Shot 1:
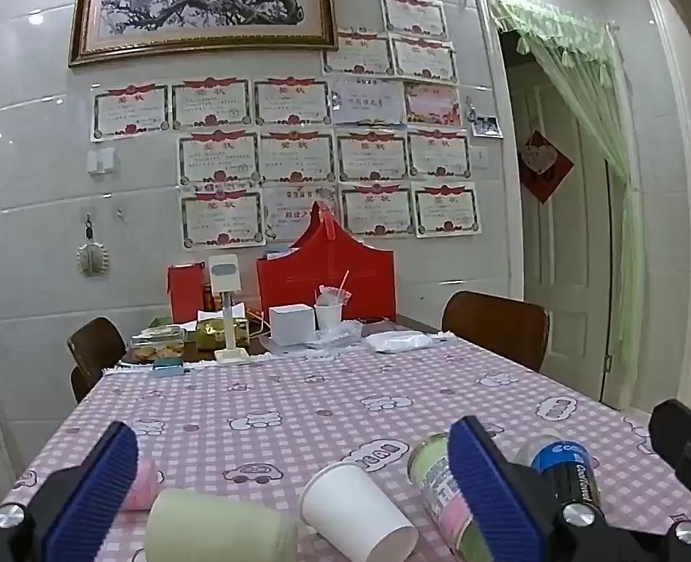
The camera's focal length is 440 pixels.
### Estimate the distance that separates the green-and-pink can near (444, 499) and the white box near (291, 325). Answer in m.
0.799

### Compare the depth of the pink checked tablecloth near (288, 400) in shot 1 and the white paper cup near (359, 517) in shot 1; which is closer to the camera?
white paper cup

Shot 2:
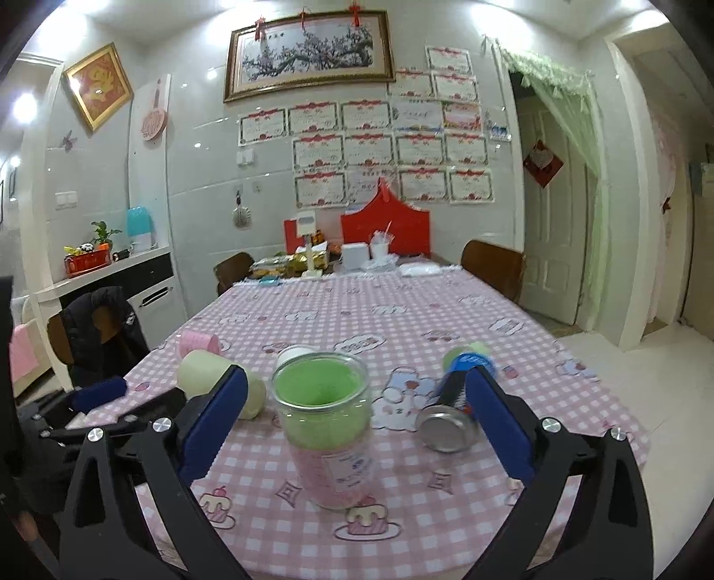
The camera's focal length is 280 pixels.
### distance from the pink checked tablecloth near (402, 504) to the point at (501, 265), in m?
0.881

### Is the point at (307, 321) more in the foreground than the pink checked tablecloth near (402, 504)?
no

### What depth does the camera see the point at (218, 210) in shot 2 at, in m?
1.384

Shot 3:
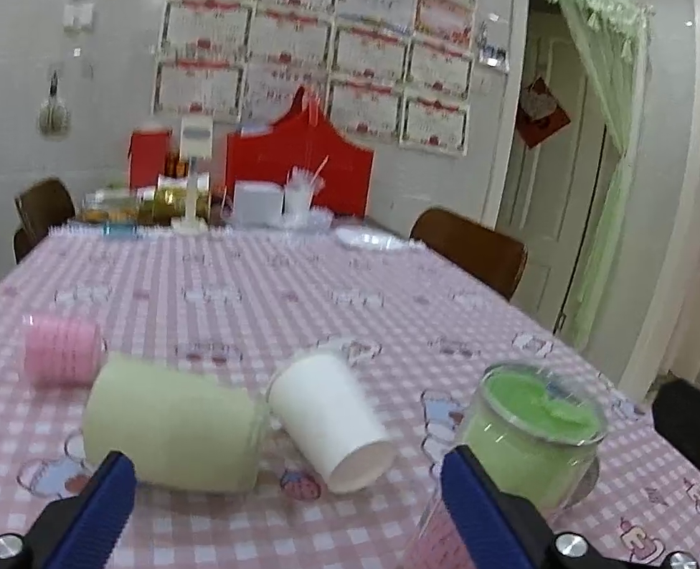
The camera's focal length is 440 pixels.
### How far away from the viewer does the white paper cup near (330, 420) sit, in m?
0.282

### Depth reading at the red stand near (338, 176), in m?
1.260

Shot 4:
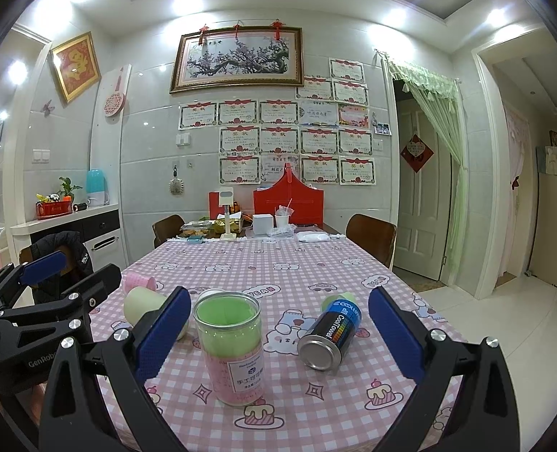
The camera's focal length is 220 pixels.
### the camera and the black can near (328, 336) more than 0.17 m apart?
yes

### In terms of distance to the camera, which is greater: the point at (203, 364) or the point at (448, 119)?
point at (448, 119)

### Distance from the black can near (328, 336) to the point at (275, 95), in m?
1.525

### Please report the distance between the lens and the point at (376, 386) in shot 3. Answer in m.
0.430

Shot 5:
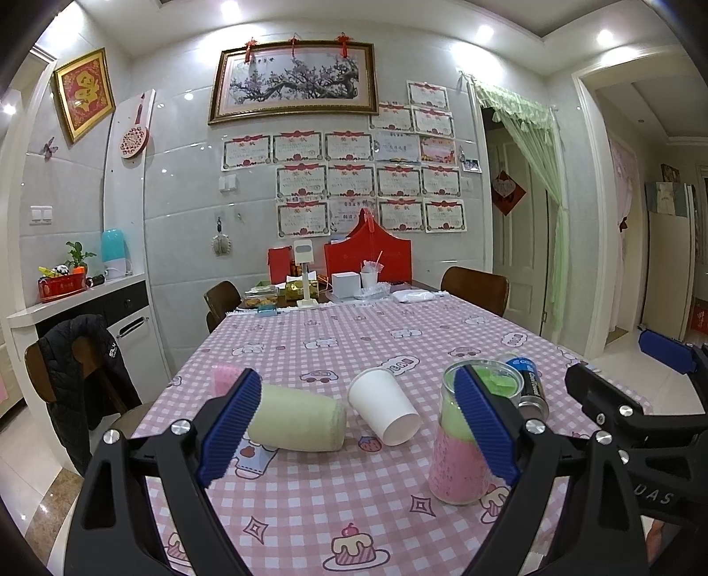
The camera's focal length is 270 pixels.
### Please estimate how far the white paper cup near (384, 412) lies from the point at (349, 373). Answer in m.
0.196

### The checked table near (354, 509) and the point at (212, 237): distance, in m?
1.447

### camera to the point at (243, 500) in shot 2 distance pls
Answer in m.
0.191

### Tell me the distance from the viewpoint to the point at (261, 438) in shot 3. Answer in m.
0.245

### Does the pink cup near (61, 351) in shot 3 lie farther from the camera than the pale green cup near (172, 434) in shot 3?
yes

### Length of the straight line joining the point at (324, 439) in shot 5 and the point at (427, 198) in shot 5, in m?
1.490

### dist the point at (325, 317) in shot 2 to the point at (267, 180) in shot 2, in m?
1.053

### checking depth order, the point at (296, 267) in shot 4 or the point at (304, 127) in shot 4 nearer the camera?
point at (296, 267) in shot 4

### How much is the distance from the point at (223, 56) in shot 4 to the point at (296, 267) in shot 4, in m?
1.562

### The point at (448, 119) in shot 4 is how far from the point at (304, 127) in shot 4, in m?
1.390

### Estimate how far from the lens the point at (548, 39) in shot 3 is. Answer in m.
2.091

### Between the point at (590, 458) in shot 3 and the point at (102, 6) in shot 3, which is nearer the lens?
point at (590, 458) in shot 3

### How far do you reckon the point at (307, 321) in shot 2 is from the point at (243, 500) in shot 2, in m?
0.443

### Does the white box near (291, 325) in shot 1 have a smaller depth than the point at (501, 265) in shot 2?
no

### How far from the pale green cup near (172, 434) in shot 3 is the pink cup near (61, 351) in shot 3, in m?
0.160

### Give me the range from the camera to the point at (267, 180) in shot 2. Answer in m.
1.347

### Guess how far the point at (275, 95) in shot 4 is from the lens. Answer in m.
1.362

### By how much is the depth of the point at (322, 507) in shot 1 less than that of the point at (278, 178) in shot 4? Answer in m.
1.149

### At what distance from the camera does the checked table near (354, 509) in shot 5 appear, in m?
0.205

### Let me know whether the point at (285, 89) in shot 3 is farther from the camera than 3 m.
no

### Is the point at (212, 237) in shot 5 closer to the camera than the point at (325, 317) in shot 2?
no

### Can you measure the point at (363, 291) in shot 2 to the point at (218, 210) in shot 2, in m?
1.096

